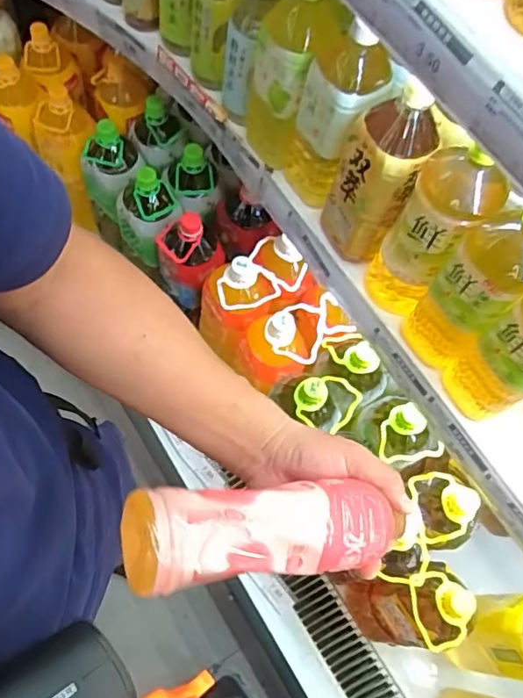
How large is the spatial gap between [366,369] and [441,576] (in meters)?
0.288

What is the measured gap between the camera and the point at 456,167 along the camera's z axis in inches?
22.28

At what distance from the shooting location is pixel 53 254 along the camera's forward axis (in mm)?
340

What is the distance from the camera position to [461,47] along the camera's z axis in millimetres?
451

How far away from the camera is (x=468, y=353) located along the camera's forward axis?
2.039ft

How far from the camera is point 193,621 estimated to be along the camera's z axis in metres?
1.327

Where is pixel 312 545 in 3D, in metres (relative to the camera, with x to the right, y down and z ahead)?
(0.030, 0.131, 0.338)

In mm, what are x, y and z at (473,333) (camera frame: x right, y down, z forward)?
(214, -4, 597)

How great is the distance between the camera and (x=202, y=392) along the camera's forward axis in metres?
0.415

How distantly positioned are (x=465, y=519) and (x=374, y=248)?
1.197ft

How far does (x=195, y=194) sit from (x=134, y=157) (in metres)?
0.130

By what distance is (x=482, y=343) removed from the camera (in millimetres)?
592

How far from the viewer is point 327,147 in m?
0.681

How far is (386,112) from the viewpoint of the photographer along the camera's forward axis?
1.976 ft

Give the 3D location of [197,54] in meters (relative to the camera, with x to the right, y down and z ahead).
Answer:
(-0.102, -0.404, 0.841)
